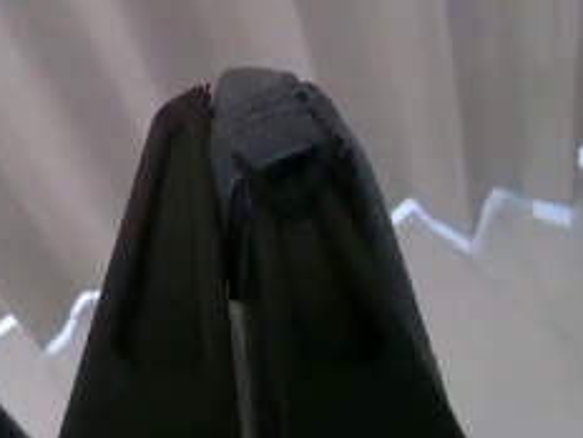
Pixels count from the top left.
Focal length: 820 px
<question>distance from camera to the point at (473,305)? (Unit: centimeters)</question>
<answer>150 cm</answer>
<question>Quick sanity check: the point at (544,353) more than 100 cm out from the camera? Reply YES or NO.</question>
<answer>YES</answer>
<question>Is the point at (99,142) more distant from the camera than 65 cm? Reply YES or NO.</question>
<answer>YES</answer>
